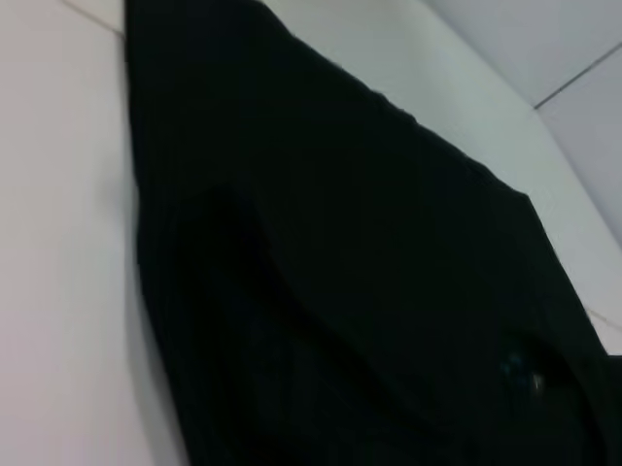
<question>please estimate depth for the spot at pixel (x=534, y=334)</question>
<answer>449 millimeters</answer>
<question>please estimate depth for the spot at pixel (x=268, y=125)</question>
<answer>344 millimeters</answer>
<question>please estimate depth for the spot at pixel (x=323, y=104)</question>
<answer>419 millimeters</answer>
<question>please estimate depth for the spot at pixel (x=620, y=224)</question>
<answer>974 millimeters</answer>
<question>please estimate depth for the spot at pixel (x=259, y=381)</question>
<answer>217 millimeters</answer>
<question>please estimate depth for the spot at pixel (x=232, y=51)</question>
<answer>364 millimeters</answer>
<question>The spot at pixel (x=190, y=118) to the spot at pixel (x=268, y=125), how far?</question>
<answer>64 millimeters</answer>
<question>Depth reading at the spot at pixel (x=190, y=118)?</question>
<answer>290 millimeters</answer>
